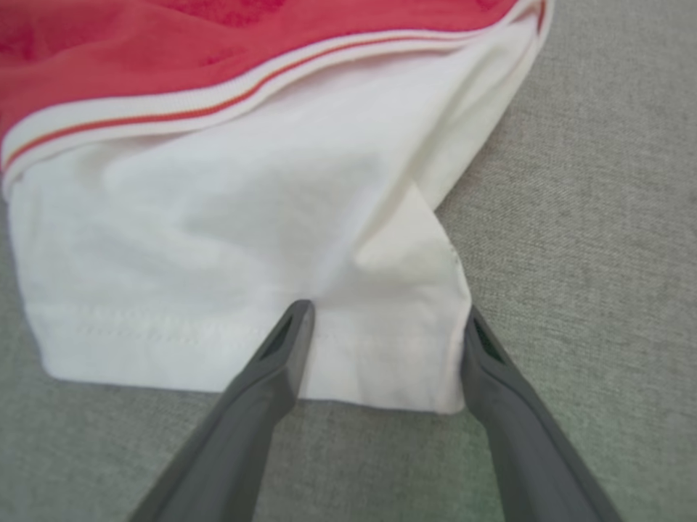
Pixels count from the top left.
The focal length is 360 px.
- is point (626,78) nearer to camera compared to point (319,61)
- No.
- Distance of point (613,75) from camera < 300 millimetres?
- Yes.
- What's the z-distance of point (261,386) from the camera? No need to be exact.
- It's about 75 millimetres away.
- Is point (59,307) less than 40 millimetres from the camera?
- No.
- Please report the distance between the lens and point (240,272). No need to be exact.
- I'd say 92 millimetres.
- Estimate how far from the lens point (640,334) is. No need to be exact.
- Roughly 88 millimetres.
